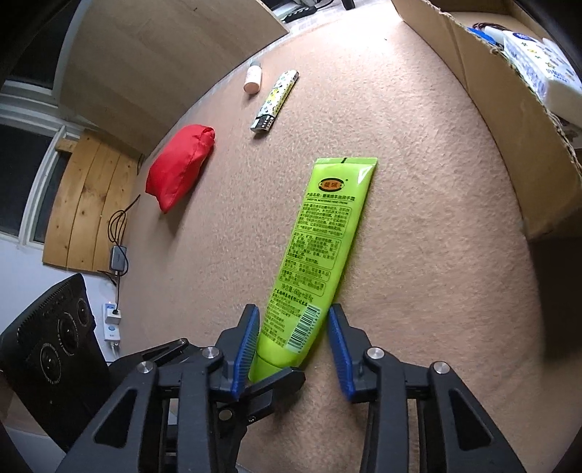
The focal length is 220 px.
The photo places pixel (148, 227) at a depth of 37 cm.
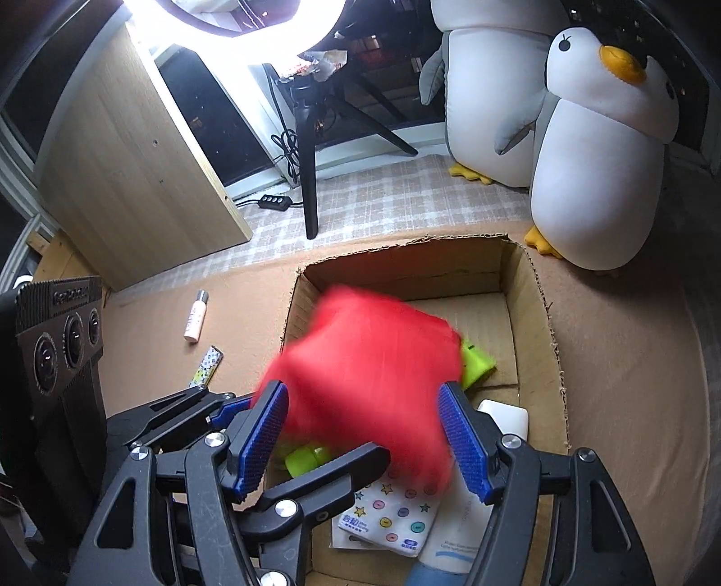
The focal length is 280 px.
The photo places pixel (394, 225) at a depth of 30 cm.
